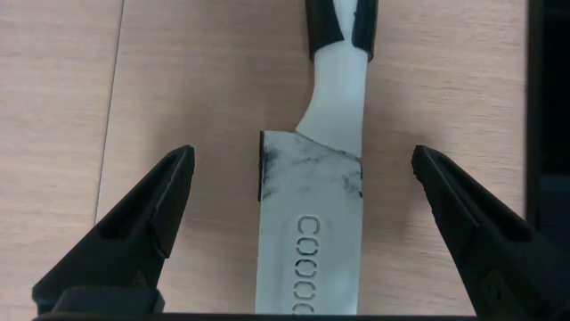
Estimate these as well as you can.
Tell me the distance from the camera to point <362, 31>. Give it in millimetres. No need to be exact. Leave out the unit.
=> 125
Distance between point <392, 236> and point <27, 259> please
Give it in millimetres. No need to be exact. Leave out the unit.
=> 171
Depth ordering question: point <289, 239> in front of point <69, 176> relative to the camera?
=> Yes
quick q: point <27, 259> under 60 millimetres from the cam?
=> No
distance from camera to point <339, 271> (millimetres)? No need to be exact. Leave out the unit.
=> 120
